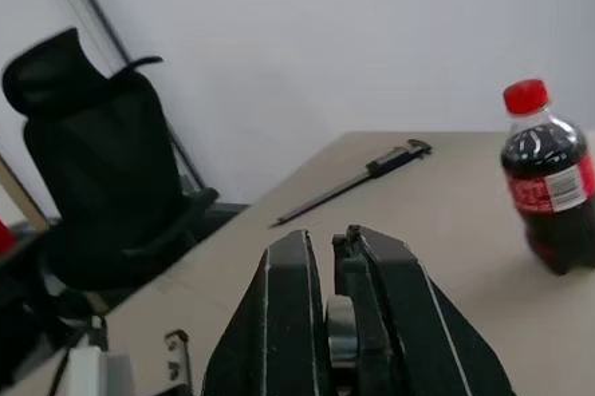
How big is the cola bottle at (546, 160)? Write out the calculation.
Actual span ≈ 14.2 cm
Edge pixels: (522, 81), (578, 265)
Apparent span = √((578 - 522)² + (265 - 81)²) = 192 px
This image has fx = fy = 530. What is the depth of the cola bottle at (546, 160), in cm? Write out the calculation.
Distance from the camera = focal length × actual span / apparent span = 530 × 14.2 / 192 = 39.2 cm
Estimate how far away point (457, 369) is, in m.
0.062
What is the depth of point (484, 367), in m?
0.063
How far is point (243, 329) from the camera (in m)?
0.070
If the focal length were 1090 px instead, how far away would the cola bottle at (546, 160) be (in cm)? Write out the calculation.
Distance from the camera = focal length × actual span / apparent span = 1090 × 14.2 / 192 = 80.6 cm
